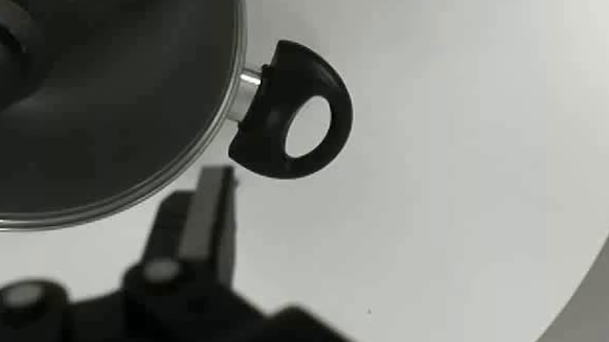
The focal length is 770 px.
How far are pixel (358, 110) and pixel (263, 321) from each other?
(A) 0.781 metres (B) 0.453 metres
B
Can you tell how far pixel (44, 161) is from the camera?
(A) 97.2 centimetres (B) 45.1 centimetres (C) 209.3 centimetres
B
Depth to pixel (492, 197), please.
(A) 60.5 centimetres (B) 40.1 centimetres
A
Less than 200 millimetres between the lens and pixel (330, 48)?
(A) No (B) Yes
A
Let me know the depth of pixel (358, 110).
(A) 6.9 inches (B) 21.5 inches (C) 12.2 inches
B
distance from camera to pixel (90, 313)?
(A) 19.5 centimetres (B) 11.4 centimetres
B
